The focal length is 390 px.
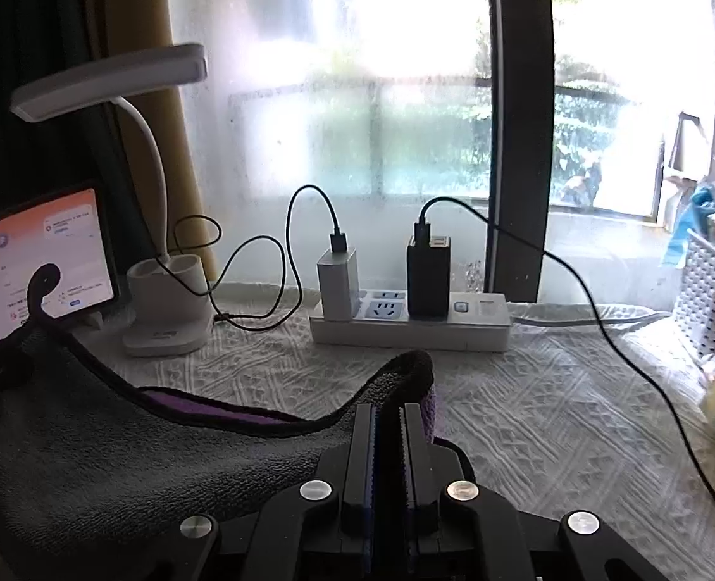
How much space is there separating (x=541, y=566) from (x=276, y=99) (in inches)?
22.57

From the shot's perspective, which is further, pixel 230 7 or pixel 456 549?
pixel 230 7

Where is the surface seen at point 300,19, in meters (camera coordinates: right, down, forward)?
(-0.086, -0.378, 0.445)

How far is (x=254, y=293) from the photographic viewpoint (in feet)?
1.534

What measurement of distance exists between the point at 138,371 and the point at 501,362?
0.345 metres

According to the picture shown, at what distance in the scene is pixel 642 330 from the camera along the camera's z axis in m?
0.339

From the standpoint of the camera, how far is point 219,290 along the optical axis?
47.5 centimetres

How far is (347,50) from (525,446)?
0.503m

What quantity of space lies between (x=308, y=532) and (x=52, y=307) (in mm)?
516

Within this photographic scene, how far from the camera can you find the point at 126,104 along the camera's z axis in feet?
0.861

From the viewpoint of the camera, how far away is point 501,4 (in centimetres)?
35.1

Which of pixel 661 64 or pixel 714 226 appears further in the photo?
pixel 661 64

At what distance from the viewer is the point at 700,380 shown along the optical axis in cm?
24.6

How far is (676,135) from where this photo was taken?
38.2 centimetres

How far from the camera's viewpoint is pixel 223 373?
0.336 meters

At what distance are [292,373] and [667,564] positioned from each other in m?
0.320

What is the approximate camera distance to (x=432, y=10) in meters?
0.410

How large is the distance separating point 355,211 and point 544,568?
0.527 meters

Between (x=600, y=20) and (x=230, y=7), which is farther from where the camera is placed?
(x=230, y=7)

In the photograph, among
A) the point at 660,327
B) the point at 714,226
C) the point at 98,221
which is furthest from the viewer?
the point at 98,221

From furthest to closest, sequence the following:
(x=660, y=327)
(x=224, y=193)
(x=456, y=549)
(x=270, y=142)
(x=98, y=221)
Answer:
(x=224, y=193) > (x=270, y=142) > (x=98, y=221) > (x=660, y=327) > (x=456, y=549)

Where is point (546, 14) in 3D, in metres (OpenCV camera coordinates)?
(0.218, -0.338, 0.342)

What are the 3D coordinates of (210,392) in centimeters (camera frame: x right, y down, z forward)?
(-12.8, 8.6, 31.3)
